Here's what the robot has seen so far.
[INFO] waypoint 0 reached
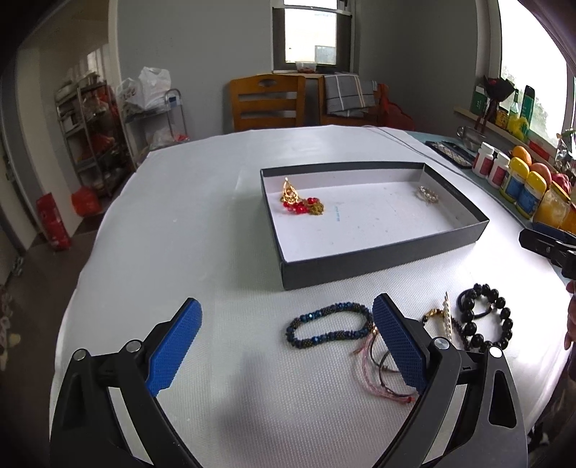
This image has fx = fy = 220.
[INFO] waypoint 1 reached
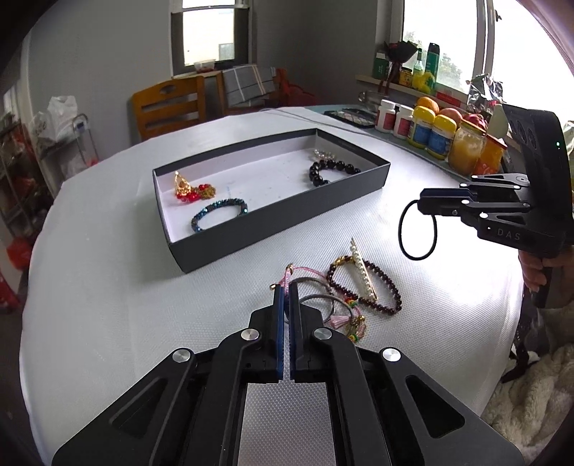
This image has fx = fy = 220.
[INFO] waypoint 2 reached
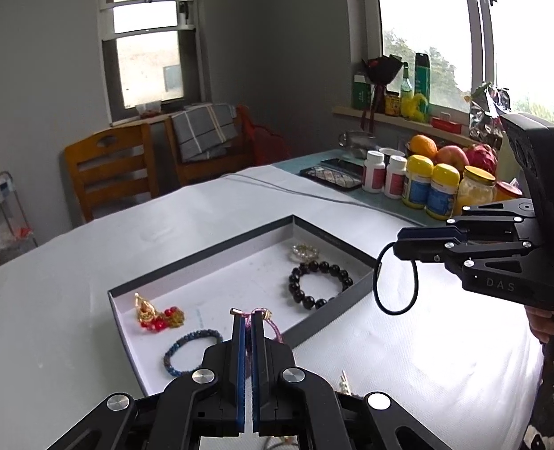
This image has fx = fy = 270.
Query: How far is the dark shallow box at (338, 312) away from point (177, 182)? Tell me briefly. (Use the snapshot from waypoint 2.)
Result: Somewhere around 114.1 centimetres.
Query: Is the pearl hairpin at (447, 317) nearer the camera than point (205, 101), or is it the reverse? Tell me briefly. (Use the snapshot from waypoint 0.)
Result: The pearl hairpin at (447, 317), it seems.
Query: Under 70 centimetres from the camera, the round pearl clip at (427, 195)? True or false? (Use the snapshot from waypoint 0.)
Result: true
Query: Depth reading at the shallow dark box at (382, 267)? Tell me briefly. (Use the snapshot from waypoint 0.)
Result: Roughly 20.7 centimetres from the viewpoint.
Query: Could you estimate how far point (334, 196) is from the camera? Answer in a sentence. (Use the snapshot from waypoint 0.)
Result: That's 30.6 centimetres.
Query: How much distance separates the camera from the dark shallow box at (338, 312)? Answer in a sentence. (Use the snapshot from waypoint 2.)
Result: It's about 29.2 centimetres away.
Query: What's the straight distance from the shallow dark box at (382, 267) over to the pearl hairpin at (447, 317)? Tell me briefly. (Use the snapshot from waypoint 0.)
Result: About 8.6 centimetres apart.
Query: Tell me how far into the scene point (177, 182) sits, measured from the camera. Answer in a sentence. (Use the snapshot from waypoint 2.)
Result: The camera is 124.7 centimetres from point (177, 182).
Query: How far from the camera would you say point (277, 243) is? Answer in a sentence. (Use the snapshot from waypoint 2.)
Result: That's 42.4 centimetres.
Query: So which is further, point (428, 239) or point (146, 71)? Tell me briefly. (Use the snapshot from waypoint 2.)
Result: Looks like point (146, 71).
